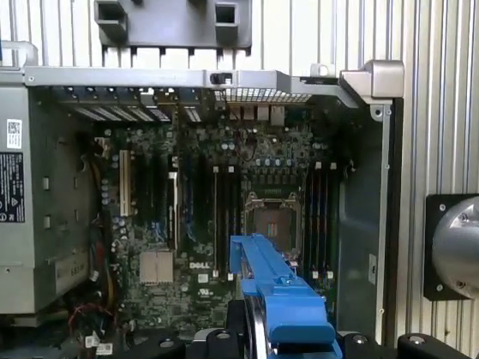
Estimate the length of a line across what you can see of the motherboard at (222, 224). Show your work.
Actual span ≈ 30.9 cm
Edges: (110, 232), (336, 216)
Apparent span = √((336 - 110)² + (232 - 216)²) = 227 px
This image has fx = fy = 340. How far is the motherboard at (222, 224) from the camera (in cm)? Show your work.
Depth = focal length · actual span / apparent span = 340 · 30.9 / 227 = 46.3 cm
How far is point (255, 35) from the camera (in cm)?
46.4
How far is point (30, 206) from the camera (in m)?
0.30
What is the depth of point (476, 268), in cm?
42.0
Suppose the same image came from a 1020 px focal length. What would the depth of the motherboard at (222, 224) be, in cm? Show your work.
Depth = focal length · actual span / apparent span = 1020 · 30.9 / 227 = 138.8 cm
